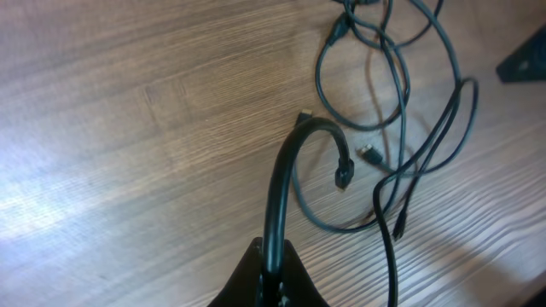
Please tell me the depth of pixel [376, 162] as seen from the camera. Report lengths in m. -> Roughly 0.347 m
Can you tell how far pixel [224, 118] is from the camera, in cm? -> Roughly 30.2 cm
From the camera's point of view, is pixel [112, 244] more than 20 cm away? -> Yes
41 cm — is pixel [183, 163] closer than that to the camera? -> Yes
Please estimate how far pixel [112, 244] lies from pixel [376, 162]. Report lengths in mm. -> Roughly 306 mm
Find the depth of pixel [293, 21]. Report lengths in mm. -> Roughly 332 mm
